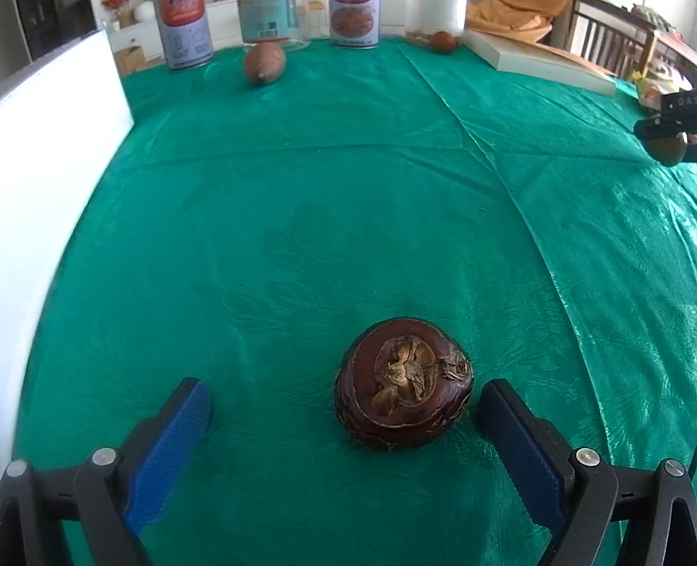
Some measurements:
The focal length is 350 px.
> Is it the point at 388,379 or the point at 498,1 that's farther from the camera? Tell me briefly.
The more distant is the point at 498,1.
> how far away is the point at 424,49 from the camera in this shot
[centimeters] Tell me briefly.
It's roughly 37.0 cm from the lens.
> From the camera, how far is the point at 452,373? [centimeters] Tell me briefly.
Around 9.9 cm.
> Let me know the depth of the point at 435,404. [centimeters] Tell me briefly.
9.3 cm from the camera.
